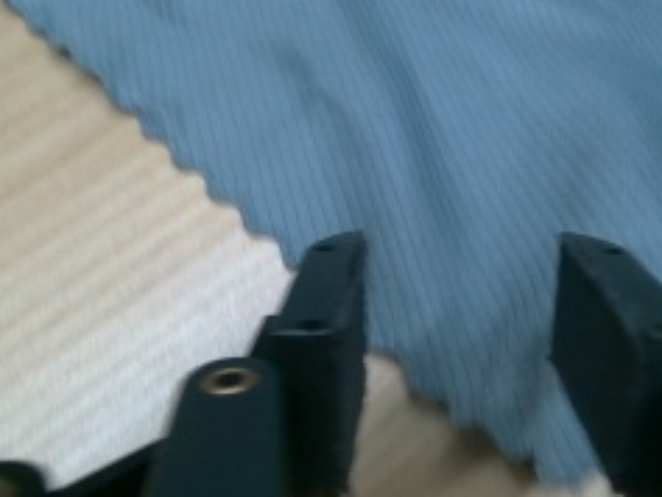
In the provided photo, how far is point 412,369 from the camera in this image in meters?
0.128

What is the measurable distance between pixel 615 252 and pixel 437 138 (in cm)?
7.3

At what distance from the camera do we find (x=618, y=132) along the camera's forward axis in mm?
152

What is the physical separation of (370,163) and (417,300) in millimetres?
39

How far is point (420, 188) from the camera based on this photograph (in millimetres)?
148

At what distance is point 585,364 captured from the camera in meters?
0.085

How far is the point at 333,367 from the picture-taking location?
7.5 cm

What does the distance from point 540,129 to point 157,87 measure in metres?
0.103

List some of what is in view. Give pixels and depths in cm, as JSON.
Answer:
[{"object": "grey cloth", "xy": [467, 93], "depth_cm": 16.1}]

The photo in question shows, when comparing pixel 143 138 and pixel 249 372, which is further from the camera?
pixel 143 138

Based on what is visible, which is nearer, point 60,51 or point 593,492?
point 593,492

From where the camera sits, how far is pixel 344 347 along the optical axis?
0.253ft

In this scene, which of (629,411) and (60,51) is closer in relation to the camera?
(629,411)

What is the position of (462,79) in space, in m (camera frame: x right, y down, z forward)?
(0.036, -0.046, 0.164)

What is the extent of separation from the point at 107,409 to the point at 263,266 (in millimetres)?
44

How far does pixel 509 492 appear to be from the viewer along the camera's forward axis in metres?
0.115

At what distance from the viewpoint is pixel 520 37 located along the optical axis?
16.9 centimetres

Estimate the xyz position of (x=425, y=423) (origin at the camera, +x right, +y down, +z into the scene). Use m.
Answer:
(0.020, 0.036, 0.123)
